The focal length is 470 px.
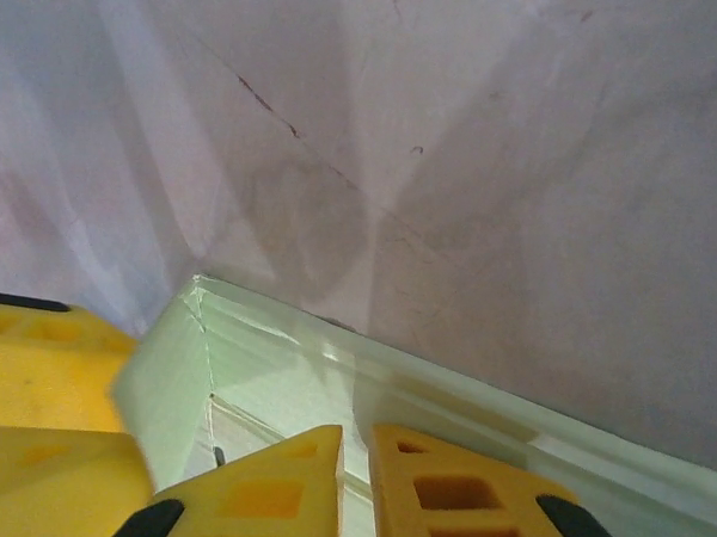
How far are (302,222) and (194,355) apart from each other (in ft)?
0.174

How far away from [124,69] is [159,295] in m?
0.058

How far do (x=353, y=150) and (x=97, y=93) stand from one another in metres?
0.081

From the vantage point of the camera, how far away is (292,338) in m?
0.097

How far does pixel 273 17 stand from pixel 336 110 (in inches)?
0.74

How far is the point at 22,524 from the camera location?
61mm

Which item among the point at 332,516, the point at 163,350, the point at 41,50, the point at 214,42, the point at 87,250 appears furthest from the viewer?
the point at 87,250

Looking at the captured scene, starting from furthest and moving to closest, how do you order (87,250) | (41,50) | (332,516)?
(87,250) > (41,50) > (332,516)

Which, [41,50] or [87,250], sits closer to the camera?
[41,50]

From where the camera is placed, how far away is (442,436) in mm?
81

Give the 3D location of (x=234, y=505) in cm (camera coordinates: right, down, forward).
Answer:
(-1.8, 3.4, 6.7)

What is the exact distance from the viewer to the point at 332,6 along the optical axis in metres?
0.067

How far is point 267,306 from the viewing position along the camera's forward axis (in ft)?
0.324

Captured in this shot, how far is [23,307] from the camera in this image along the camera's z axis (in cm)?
10.8

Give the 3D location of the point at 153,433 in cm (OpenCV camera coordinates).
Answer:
(-4.6, 3.7, 10.3)

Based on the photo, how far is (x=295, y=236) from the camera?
88 millimetres

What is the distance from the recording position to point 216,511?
61mm

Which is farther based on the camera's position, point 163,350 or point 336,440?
point 163,350

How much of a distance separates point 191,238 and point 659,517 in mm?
101

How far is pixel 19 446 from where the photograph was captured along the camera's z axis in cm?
6.9

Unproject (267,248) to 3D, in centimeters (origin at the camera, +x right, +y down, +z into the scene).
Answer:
(-1.8, -0.4, 9.4)

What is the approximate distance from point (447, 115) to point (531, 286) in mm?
25
